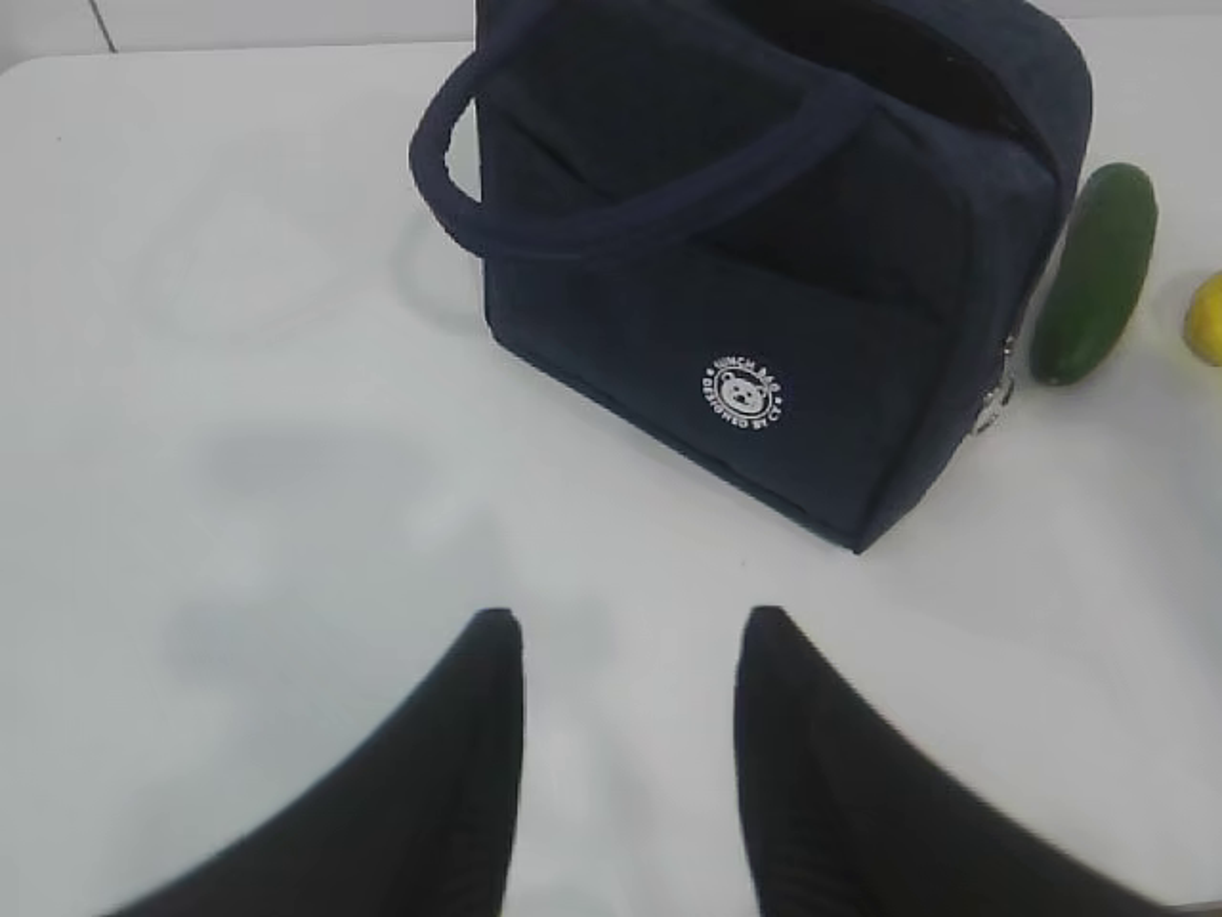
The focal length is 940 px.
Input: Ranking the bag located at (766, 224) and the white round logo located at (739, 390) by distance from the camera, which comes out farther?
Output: white round logo
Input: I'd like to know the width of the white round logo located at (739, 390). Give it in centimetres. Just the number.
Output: 3.2
